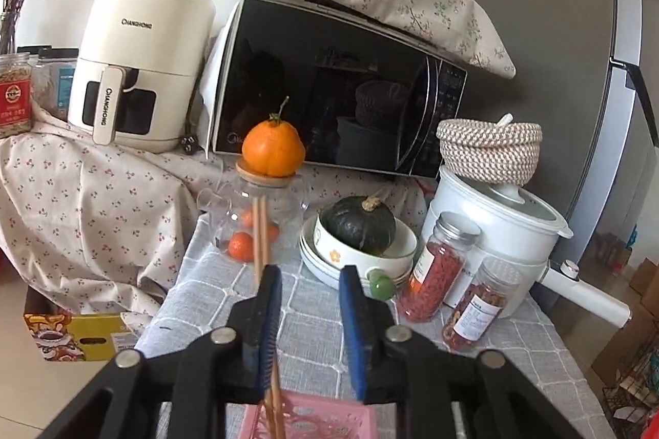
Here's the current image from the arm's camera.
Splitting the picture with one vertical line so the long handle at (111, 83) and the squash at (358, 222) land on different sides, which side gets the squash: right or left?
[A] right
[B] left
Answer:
A
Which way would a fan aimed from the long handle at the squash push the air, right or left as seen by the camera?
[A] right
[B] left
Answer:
A
